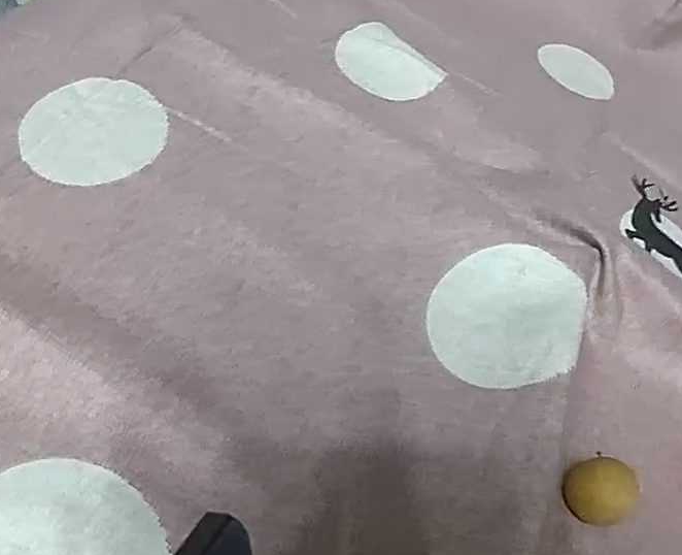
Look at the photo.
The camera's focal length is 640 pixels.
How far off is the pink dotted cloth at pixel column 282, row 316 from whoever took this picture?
About 0.229 m.

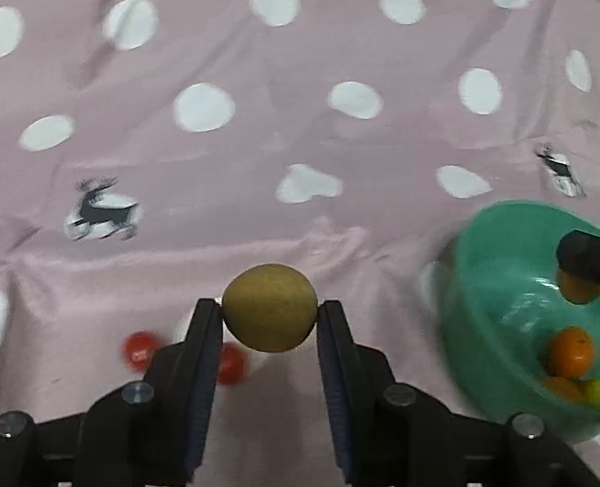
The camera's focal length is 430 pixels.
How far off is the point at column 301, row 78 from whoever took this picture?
About 0.522 m.

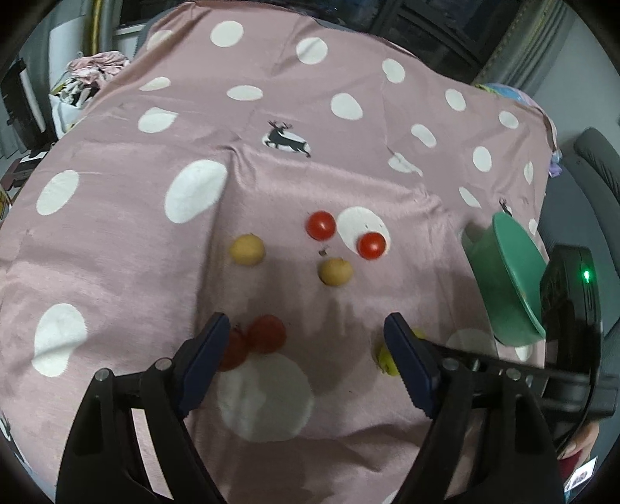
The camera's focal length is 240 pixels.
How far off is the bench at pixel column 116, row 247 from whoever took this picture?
About 0.153 m.

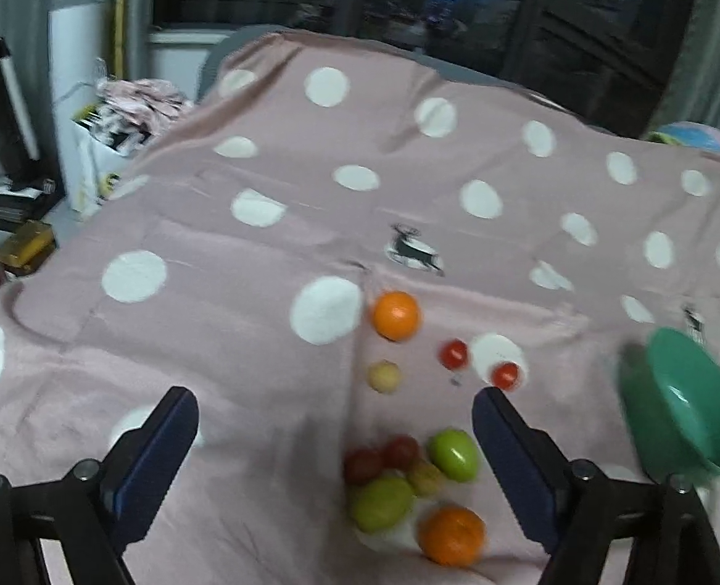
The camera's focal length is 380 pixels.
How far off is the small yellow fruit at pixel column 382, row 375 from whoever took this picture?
About 0.297 m.

